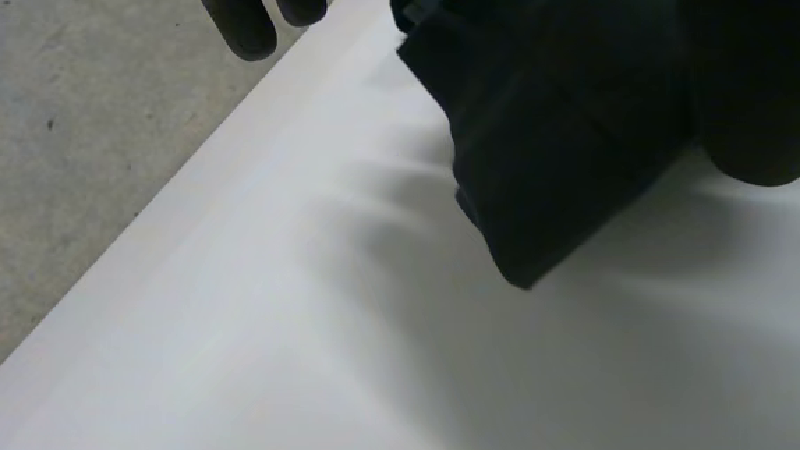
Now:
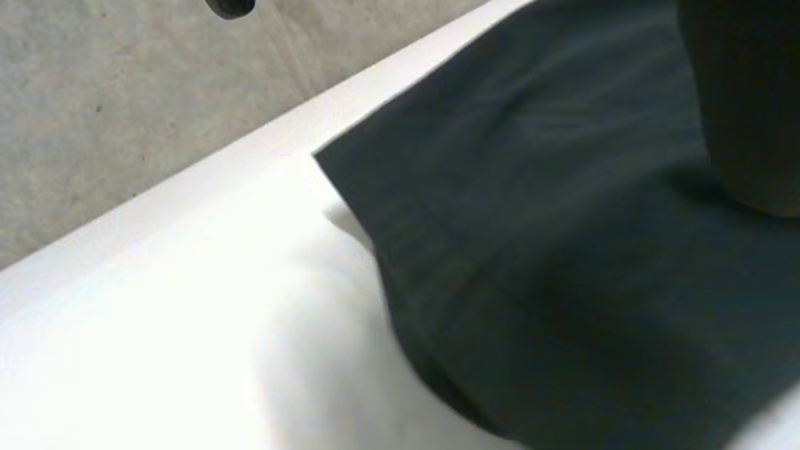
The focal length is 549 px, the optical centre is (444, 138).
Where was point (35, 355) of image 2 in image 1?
[94, 440]
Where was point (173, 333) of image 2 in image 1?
[263, 351]
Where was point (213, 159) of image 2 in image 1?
[214, 141]
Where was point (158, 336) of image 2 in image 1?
[244, 361]
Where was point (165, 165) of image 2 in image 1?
[158, 167]
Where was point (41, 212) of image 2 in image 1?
[30, 270]
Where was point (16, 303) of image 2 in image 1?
[43, 384]
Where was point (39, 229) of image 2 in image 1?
[37, 290]
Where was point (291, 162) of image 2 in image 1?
[313, 107]
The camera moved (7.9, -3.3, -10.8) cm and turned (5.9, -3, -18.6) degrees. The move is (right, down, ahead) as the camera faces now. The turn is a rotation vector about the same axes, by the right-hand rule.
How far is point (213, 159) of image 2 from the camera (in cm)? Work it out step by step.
Match in image 1: (214, 141)
Lens distortion: small
Corrected for the turn = (214, 141) rotated by (-5.9, 3, 18.6) degrees = (249, 128)
Disparity in x = 249 - 213 = 36 px
Pixels from centre = 249 - 444 = -195 px
Depth = (focal length * move right - pixels from centre * move ahead) / disparity = (549 * 7.9 - (-195) * (-10.8)) / 36 = (4337.1 - 2106) / 36 = 2231.1 / 36 = 62.0 cm
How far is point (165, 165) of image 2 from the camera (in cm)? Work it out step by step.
Match in image 1: (158, 167)
Lens distortion: small
Corrected for the turn = (158, 167) rotated by (-5.9, 3, 18.6) degrees = (189, 135)
Disparity in y = 135 - 165 = -30 px
Pixels from centre = 135 - 138 = -3 px
Depth = (focal length * move down - pixels from centre * move ahead) / disparity = (549 * (-3.3) - (-3) * (-10.8)) / (-30) = (-1811.7 - 32.4) / (-30) = -1844.1 / (-30) = 61.5 cm
